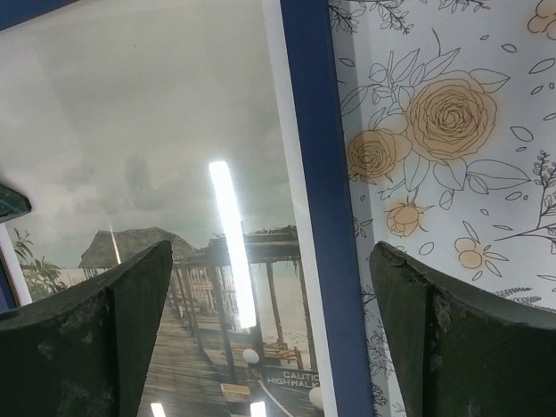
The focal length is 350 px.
the camera and the surface at <226, 274> less than 20 in apart? True or false?
True

What's the z-distance of the surface at <470, 224> from the camera? Roughly is fine. Tell me briefly.
About 7 in from the camera.

I'd like the distance from the camera to the surface at <347, 329>. Roughly is fine. Tell me briefly.
9 in or so.

Could you work out the distance between the surface at <93, 227> and the surface at <470, 224>? Roughly is fine. Tell me briefly.
Around 11 in.

How far off is the surface at <347, 329> from the surface at <221, 351>? Roughly is fine. Tell me briefly.
Around 4 in.

